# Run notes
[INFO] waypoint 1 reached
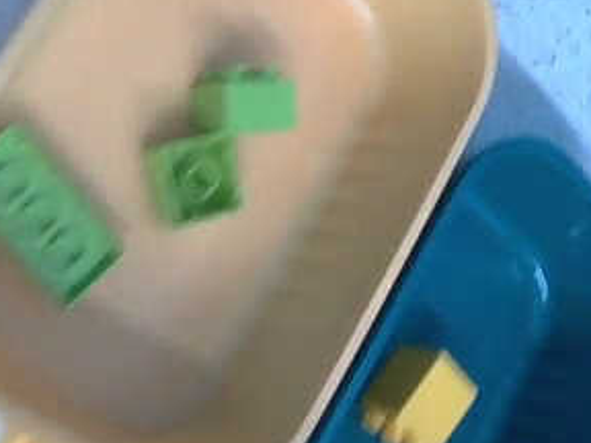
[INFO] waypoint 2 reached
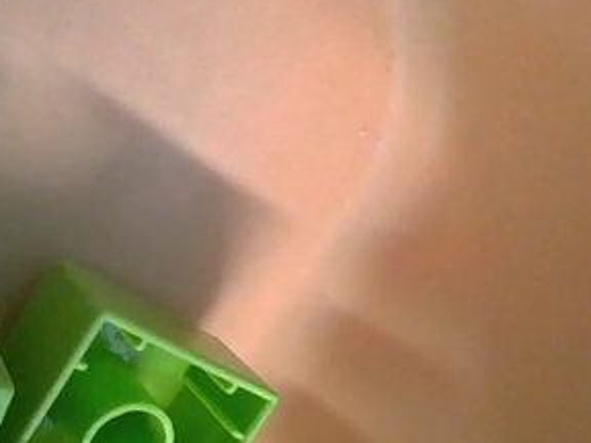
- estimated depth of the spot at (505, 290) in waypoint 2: 12 cm
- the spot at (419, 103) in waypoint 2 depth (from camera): 13 cm
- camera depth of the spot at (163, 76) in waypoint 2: 11 cm
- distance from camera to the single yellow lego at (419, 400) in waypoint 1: 36 cm
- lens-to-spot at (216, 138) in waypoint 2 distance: 12 cm
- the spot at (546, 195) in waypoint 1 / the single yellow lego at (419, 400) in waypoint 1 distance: 12 cm
